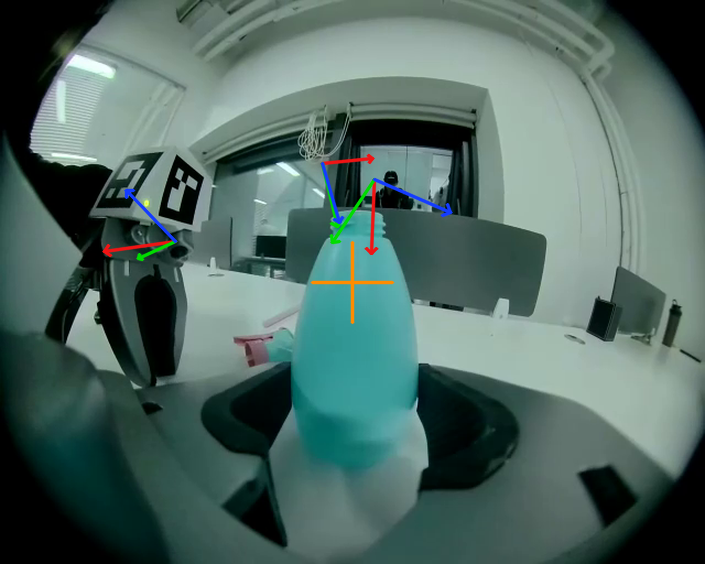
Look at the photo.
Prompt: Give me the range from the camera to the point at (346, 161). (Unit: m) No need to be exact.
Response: 0.84 m

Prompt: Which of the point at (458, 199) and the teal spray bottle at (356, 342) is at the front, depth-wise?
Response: the teal spray bottle at (356, 342)

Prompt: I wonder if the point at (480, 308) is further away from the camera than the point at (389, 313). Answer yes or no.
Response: yes

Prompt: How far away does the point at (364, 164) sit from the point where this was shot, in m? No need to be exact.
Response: 1.06 m

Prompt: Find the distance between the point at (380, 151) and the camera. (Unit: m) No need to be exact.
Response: 1.00 m

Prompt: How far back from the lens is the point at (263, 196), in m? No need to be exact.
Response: 1.37 m

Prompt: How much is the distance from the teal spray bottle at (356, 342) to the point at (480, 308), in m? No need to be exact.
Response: 0.47 m

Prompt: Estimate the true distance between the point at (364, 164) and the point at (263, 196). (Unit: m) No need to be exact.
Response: 0.98 m

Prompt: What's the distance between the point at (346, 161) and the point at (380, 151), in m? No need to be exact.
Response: 0.37 m

